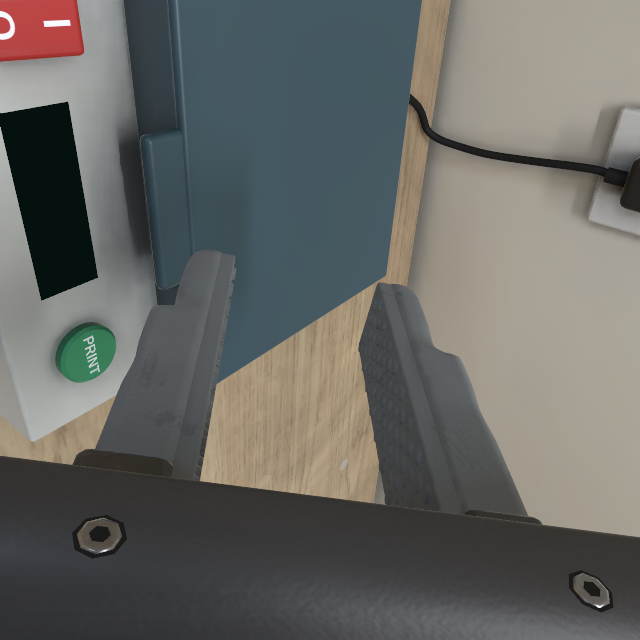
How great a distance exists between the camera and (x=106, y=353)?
0.21 metres

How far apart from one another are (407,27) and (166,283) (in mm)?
144

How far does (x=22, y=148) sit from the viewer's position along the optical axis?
0.16 meters

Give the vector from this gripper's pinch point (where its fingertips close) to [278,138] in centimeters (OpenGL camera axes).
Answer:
(-0.9, 5.8, -5.5)

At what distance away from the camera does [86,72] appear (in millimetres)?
169

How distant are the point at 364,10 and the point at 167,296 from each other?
0.12 metres

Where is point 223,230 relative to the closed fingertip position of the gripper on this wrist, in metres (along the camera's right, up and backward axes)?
(-0.027, 0.026, -0.051)

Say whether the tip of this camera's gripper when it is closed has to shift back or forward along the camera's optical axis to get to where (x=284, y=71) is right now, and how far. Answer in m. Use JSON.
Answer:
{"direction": "forward", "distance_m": 0.045}

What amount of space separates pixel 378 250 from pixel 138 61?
0.15 meters

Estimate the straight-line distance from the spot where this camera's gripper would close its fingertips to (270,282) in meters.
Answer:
0.09

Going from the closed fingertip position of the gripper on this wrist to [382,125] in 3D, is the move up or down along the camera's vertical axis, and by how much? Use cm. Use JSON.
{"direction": "up", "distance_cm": 7.8}

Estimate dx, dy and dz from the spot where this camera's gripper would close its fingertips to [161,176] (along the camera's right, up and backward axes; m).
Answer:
(-0.041, 0.037, -0.023)

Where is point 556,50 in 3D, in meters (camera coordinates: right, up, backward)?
(0.170, 0.193, -0.433)

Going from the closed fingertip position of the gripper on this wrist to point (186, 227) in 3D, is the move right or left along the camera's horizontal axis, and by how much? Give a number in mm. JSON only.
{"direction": "left", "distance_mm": 37}

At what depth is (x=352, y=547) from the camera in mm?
62

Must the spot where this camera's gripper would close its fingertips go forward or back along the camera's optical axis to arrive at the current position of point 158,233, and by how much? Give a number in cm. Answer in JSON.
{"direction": "forward", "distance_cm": 3.1}

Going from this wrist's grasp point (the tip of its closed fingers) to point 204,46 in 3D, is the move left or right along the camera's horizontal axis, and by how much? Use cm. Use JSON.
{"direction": "left", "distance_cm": 2.7}

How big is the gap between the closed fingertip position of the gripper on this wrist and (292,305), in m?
0.10

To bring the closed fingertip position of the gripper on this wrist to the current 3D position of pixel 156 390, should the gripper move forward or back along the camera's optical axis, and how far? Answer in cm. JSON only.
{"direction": "back", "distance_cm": 5.8}

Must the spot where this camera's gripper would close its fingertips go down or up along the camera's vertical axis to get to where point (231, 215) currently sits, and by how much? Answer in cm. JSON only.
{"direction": "up", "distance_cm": 3.1}
